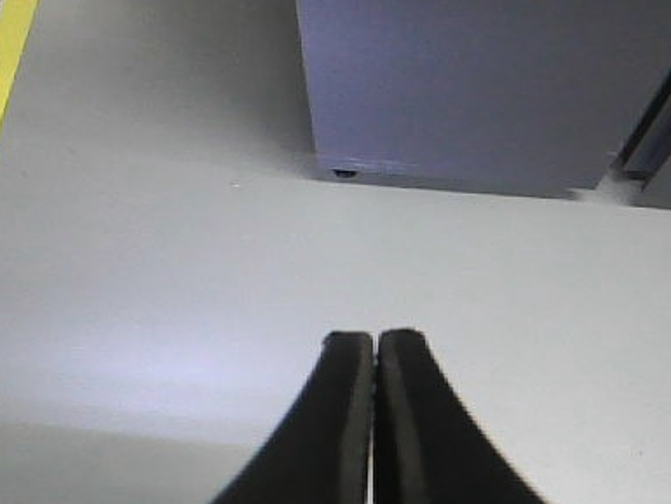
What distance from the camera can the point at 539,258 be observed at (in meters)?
1.074

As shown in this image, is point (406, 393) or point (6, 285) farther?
point (6, 285)

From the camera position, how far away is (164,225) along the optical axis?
3.707ft

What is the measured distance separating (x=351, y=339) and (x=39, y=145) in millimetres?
1158

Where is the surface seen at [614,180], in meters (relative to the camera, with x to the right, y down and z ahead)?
(0.365, -0.092, 1.100)

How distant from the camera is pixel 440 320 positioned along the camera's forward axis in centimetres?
106.1

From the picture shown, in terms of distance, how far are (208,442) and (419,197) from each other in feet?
1.298

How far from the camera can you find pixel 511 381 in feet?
3.379

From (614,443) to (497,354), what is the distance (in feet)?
0.537

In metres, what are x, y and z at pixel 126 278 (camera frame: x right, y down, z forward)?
(-0.264, 0.033, 1.111)

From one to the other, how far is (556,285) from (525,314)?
0.056 metres

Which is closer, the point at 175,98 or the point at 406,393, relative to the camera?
the point at 406,393

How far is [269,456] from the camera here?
3.31 inches

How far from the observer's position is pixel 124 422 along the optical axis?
41.32 inches

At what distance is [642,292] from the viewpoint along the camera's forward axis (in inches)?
41.35

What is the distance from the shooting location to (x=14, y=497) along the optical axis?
1.030 metres

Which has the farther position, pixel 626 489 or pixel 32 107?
pixel 32 107

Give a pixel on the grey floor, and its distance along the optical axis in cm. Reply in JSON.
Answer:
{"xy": [169, 224], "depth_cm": 113.0}
